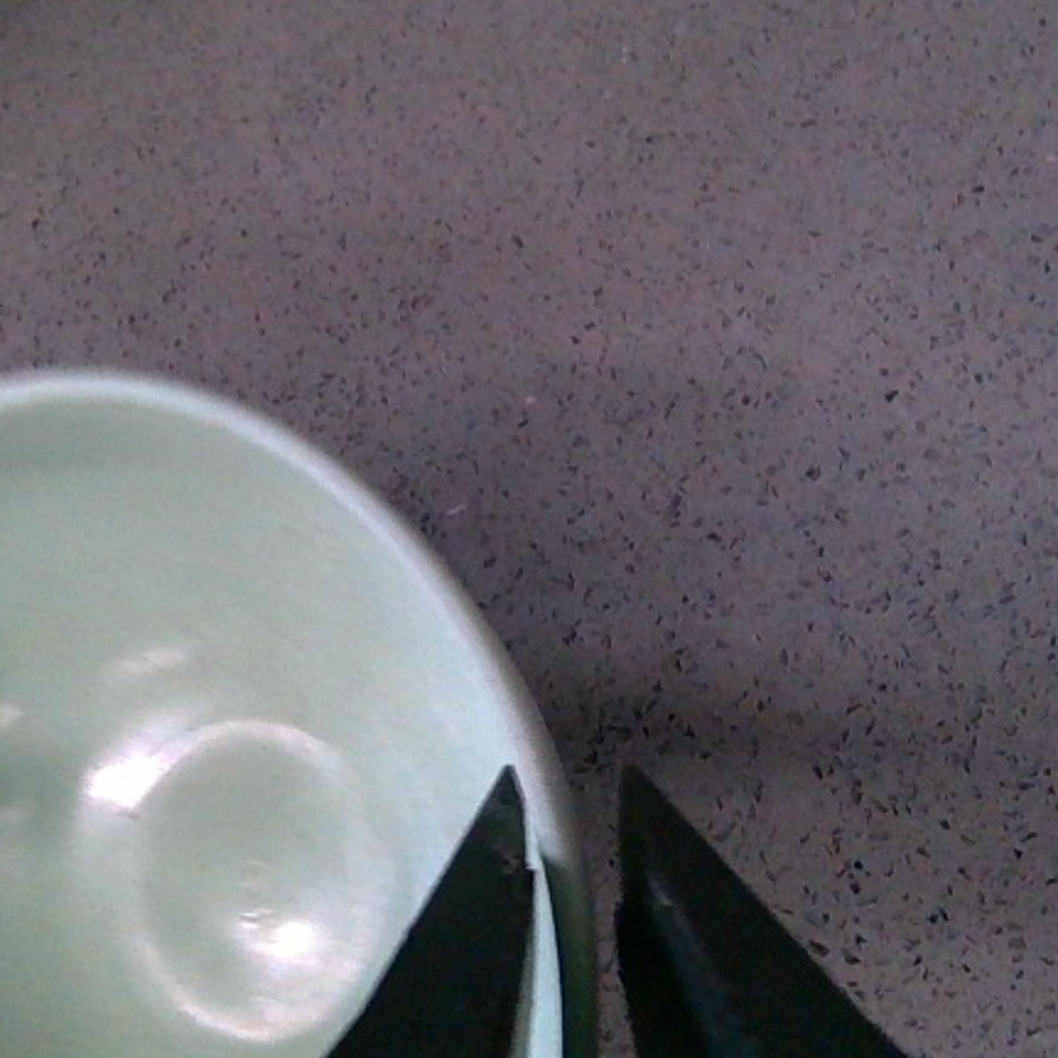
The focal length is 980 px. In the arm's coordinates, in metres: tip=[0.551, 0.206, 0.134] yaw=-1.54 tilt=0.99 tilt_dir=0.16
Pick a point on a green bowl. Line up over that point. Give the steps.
Green bowl: pixel (99, 732)
Where the gripper would land: (544, 790)
Error right in the image ≈ -0.078 m
Error up in the image ≈ 0.022 m
Image right, in the arm's axes = (cos(yaw), sin(yaw)) = (cos(-1.54), sin(-1.54)) = (0.031, -1.000)
Image up, in the arm's axes = (-sin(yaw), cos(yaw)) = (1.000, 0.031)
Move = error right × image right + error up × image up = -0.078 × (0.031, -1.000) + 0.022 × (1.000, 0.031) = (0.020, 0.079) m
Goal = tip + move = (0.551, 0.206) + (0.020, 0.079) = (0.571, 0.285) m
Distance to move = √(0.020² + 0.079²) = 0.081 m
Lined up before the move (within 0.02 m)? 0.081 ≥ 0.02, so no
